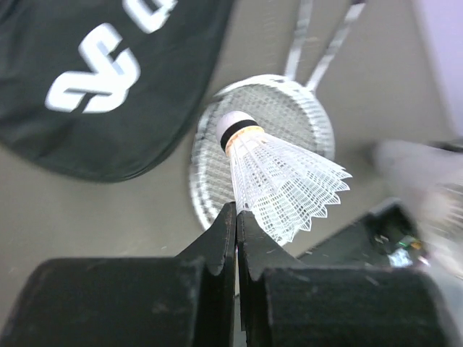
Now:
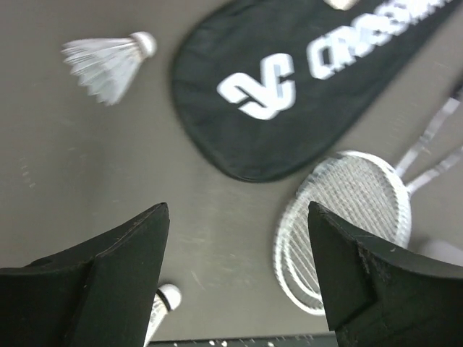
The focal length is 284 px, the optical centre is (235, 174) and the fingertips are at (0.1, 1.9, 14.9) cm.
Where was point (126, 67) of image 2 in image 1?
out of view
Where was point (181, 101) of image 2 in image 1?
[12, 140]
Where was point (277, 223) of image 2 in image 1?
[190, 195]
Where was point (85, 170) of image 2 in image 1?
out of view
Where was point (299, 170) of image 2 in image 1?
[184, 135]
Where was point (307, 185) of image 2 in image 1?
[199, 145]
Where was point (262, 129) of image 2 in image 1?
[120, 117]
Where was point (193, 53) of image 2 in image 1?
out of view
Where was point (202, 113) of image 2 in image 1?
[45, 139]
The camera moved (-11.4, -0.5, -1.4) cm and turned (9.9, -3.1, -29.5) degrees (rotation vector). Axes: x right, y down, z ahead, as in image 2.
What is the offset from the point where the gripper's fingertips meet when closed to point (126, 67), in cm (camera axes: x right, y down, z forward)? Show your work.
Match in image 1: out of view, so can't triangulate
Estimated depth ≈ 28.8 cm
Right of the camera ≈ -11.2 cm
Down from the camera ≈ -10.9 cm
From the fingertips = (right, down, depth) - fingertips = (-11.2, -10.9, 28.8) - (0.1, 1.9, 14.9) = (-11.3, -12.8, 13.9) cm
Would closing now pinch that exact spot? no
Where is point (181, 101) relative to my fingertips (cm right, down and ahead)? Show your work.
Match in image 1: (12, 140)
Lens distortion: small
With the camera's turn undone = (12, 140) rotated by (-9.9, 3.1, 29.5) degrees = (73, 93)
Parallax in x = 73 - 181 = -108 px
Pixels from centre = 73 - 235 = -162 px
Depth = (focal length × move right - pixels from centre × move ahead) / parallax = (284 × (-11.4) - (-162) × (-1.4)) / (-108) = (-3237.6 - 226.8) / (-108) = -3464.4 / (-108) = 32.1 cm
Right of the camera = (x - centre x) × depth / focal length = (181 - 235) × 32.1 / 284 = -6.1 cm
Down from the camera = (y - centre y) × depth / focal length = (101 - 174) × 32.1 / 284 = -8.3 cm
From the fingertips = (right, down, depth) - fingertips = (-6.1, -8.3, 32.1) - (0.1, 1.9, 14.9) = (-6.2, -10.2, 17.2) cm
Would closing now pinch that exact spot? no
